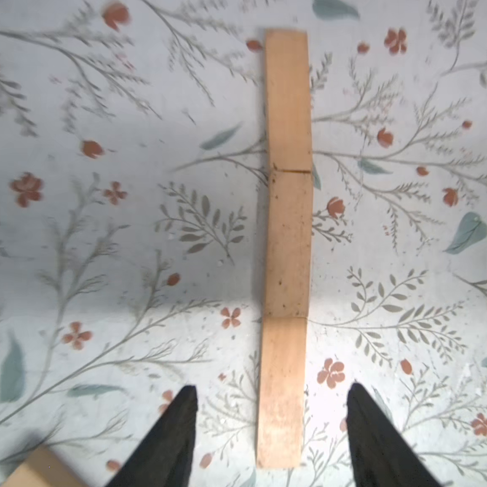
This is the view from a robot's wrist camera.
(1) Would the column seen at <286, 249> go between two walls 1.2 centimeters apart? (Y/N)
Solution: N
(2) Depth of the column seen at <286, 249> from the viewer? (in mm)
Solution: 154 millimeters
